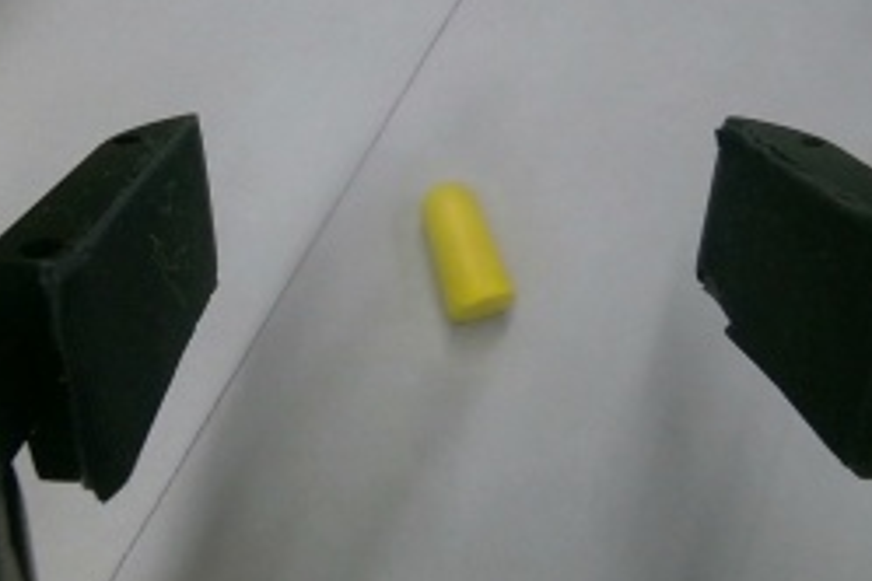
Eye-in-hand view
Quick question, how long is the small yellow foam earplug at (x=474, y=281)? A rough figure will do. 25 millimeters
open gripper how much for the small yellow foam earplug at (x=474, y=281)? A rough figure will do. 10 millimeters
